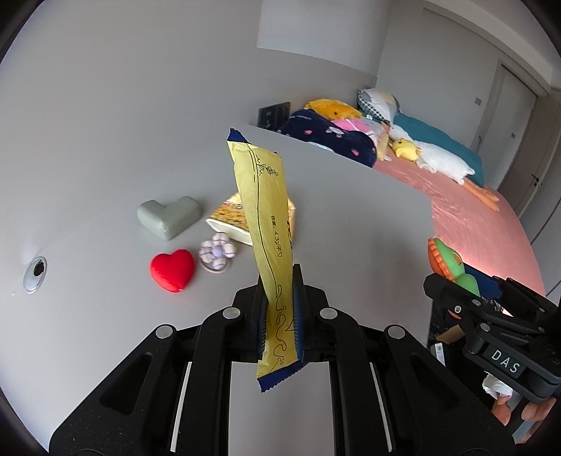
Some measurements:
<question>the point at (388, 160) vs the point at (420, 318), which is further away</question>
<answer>The point at (388, 160)</answer>
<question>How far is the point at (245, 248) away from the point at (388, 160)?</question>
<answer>48.8 inches</answer>
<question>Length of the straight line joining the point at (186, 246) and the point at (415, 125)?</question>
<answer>77.5 inches</answer>
